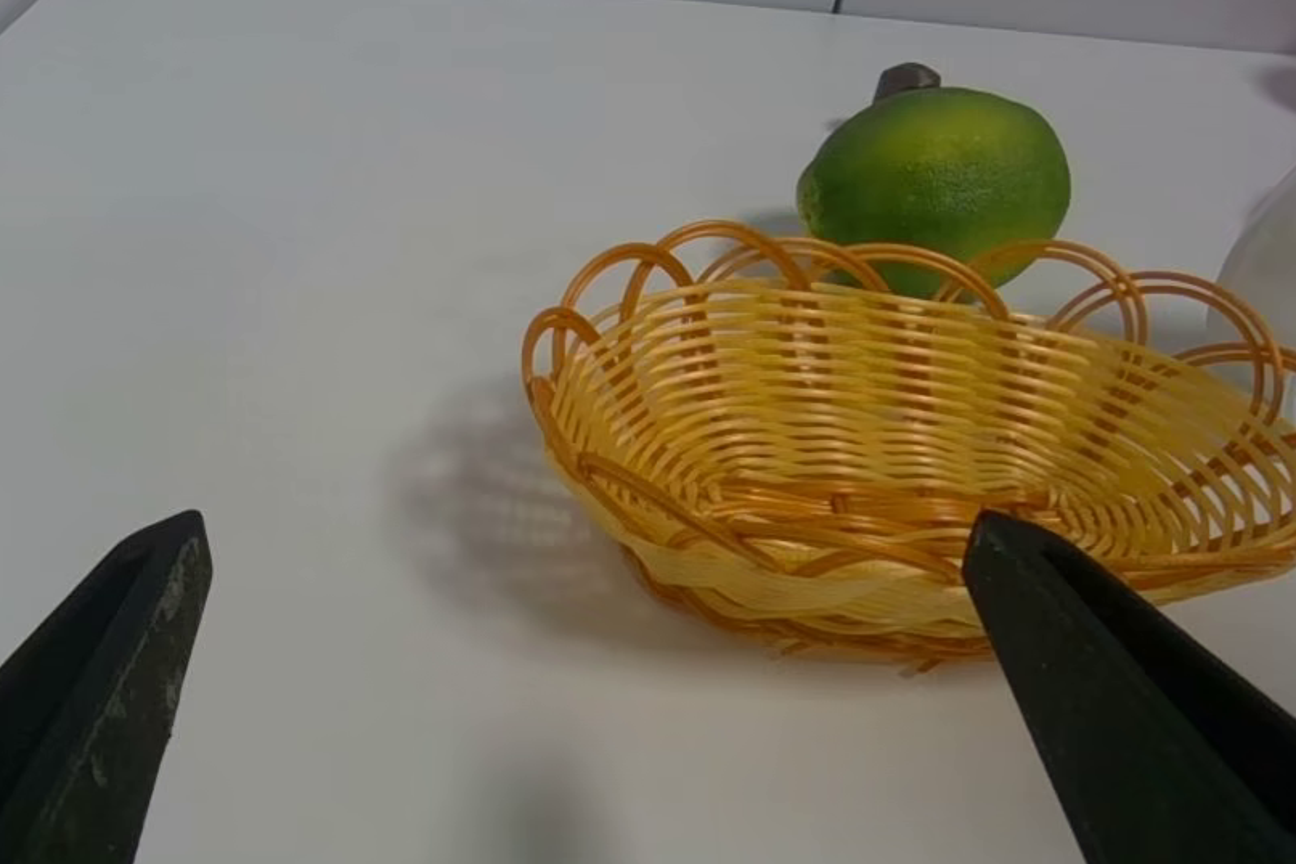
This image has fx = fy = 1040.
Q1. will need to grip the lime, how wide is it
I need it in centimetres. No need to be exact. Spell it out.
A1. five centimetres

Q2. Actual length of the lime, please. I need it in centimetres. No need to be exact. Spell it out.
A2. eight centimetres

